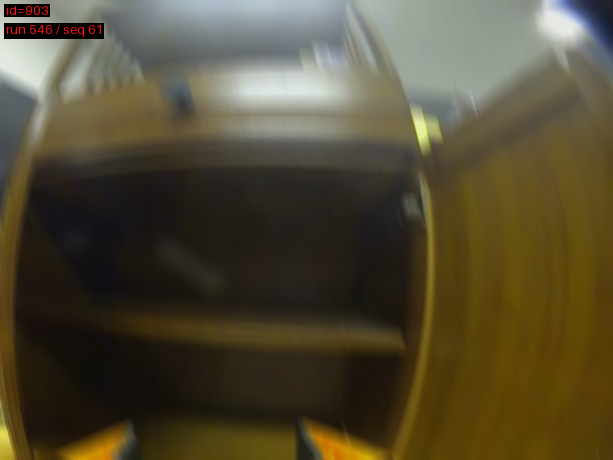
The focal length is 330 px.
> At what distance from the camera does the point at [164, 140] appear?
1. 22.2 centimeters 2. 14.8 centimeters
1
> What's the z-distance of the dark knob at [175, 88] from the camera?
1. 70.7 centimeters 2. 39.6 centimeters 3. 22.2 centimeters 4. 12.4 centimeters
3
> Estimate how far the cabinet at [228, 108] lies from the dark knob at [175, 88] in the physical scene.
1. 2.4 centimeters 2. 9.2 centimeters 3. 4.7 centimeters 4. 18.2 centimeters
3
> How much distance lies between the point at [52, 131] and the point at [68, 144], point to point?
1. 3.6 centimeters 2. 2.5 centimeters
1
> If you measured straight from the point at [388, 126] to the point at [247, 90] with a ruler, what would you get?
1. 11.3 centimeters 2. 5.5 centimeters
1
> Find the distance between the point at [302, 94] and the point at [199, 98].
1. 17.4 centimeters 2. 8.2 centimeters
2
